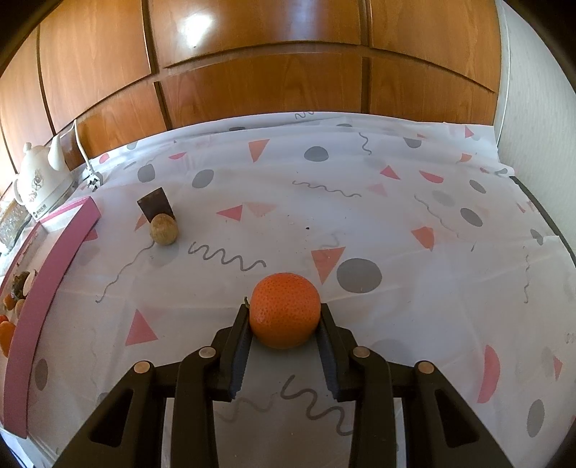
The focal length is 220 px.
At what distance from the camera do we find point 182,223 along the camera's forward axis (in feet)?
0.62

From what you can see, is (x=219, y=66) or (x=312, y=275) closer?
(x=312, y=275)

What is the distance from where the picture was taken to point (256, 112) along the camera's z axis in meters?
0.35

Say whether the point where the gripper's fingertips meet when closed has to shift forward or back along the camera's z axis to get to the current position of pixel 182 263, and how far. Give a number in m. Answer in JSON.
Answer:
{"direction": "forward", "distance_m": 0.026}

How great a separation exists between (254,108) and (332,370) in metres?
0.41

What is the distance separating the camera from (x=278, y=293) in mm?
99

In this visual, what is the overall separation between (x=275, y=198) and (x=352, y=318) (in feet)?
0.43

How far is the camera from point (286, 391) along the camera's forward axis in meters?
0.09

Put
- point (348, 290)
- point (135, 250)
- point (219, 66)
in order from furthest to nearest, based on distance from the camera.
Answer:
point (219, 66) > point (135, 250) > point (348, 290)

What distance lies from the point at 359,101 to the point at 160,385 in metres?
0.46

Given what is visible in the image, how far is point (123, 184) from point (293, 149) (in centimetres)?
24.8

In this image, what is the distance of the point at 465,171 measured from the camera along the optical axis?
23.4 centimetres

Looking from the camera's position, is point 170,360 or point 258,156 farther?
point 258,156

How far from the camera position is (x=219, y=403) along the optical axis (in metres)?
0.09

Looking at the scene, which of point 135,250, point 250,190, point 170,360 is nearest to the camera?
point 170,360

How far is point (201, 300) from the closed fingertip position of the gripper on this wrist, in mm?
54

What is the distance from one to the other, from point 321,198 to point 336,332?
136 mm

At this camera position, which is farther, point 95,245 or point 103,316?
point 95,245

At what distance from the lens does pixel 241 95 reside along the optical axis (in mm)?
319

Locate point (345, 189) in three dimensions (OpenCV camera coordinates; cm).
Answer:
(6.1, -6.0, 20.6)

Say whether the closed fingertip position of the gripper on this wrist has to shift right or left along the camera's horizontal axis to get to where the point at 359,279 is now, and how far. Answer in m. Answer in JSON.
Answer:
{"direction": "right", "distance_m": 0.047}

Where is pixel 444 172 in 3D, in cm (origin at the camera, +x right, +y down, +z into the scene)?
(21.9, -10.7, 23.0)

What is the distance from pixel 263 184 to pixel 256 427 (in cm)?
20.6

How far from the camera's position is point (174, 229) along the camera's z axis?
0.542 ft

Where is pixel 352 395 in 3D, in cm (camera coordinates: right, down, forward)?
(2.4, 5.0, 6.3)

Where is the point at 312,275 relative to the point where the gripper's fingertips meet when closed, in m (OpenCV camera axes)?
(0.017, -0.021, 0.012)

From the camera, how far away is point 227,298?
0.436 ft
